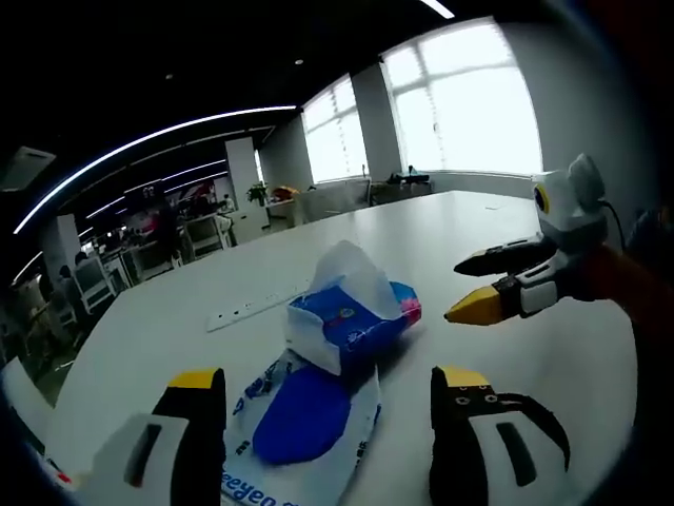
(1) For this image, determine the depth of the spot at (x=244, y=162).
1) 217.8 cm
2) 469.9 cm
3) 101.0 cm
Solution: 2)
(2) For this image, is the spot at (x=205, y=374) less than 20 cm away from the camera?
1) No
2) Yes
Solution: 2)
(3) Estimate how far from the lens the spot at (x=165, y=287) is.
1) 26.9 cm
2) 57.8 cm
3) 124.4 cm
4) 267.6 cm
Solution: 2)
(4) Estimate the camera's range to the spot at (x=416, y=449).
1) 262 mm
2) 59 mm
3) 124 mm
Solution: 3)
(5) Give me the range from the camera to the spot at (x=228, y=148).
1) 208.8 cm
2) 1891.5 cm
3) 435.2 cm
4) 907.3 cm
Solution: 3)
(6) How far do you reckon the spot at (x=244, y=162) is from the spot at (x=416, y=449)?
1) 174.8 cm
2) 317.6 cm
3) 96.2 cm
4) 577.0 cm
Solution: 4)
